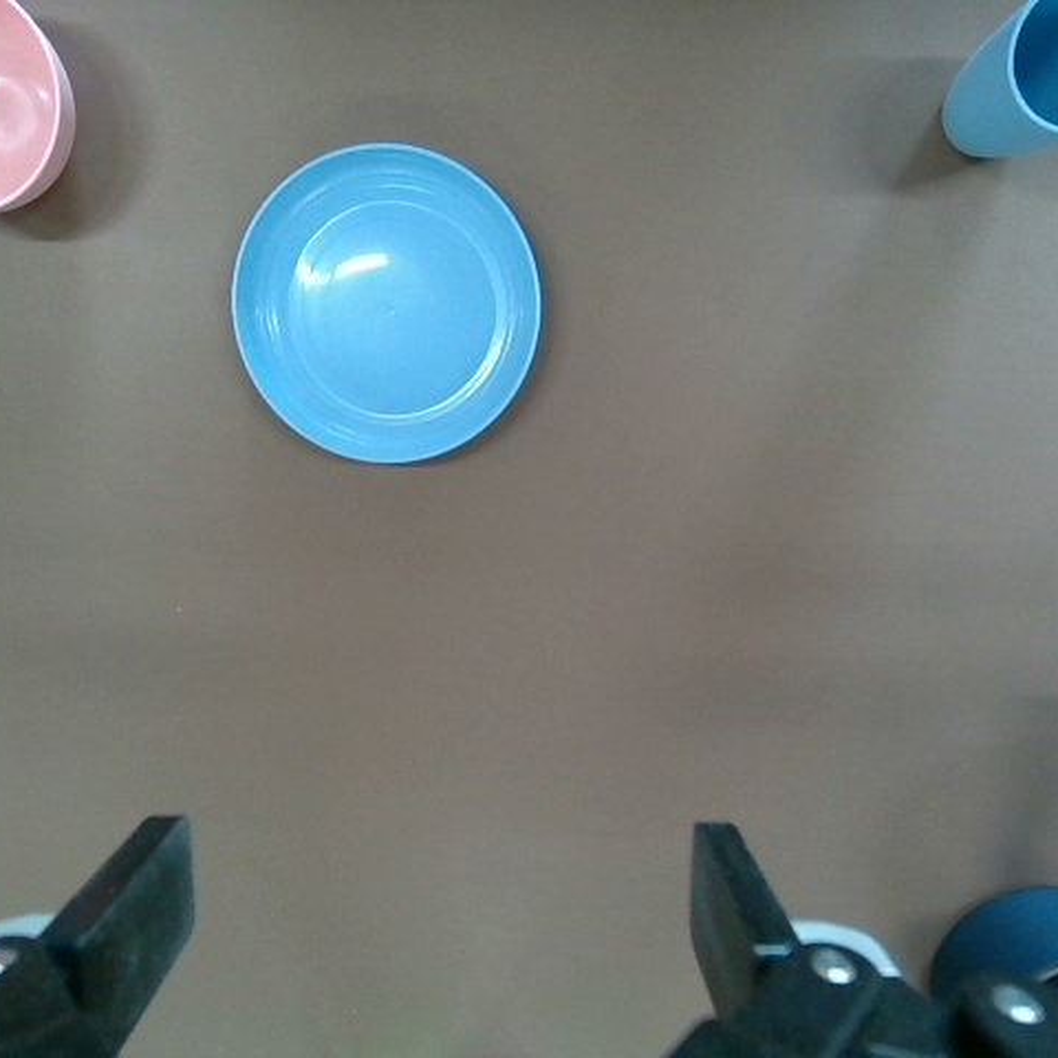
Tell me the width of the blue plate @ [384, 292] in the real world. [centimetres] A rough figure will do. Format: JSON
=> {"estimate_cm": 20}
